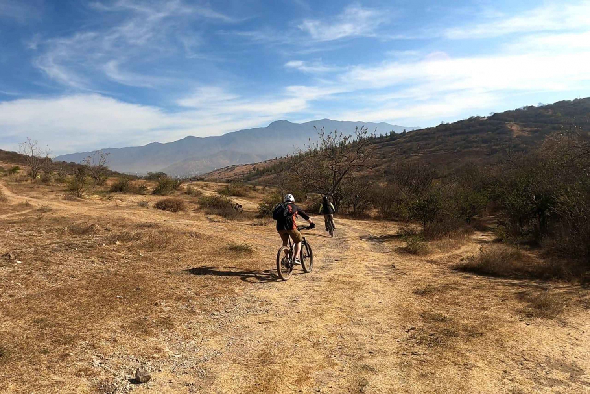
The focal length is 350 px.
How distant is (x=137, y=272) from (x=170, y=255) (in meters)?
1.68

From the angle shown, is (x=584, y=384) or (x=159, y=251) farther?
(x=159, y=251)

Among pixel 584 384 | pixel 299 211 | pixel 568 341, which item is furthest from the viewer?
pixel 299 211

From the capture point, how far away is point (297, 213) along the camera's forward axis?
25.4ft

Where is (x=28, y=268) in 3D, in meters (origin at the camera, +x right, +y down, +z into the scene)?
(-5.41, 1.45, 7.05)

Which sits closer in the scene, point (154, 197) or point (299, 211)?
point (299, 211)

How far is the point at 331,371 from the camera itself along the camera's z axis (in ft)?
12.9

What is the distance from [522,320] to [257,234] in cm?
936

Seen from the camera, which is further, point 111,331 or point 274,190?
point 274,190

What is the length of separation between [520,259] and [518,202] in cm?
483

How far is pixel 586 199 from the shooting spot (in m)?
8.84

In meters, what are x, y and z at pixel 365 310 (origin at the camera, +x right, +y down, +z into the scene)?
(1.20, 1.92, 5.86)

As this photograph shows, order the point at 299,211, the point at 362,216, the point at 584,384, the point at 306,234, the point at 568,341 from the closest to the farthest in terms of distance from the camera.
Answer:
1. the point at 584,384
2. the point at 568,341
3. the point at 299,211
4. the point at 306,234
5. the point at 362,216

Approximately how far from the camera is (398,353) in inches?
171

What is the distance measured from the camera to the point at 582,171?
10.4 m

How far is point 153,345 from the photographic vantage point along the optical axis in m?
4.52

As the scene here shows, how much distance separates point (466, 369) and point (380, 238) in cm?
985

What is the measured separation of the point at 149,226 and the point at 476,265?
386 inches

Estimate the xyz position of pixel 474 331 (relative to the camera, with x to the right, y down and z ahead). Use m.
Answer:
(2.54, 1.90, 4.89)

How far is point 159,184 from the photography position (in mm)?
26625

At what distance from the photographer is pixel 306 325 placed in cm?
523

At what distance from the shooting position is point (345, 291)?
22.7 feet

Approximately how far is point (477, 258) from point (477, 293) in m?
2.79
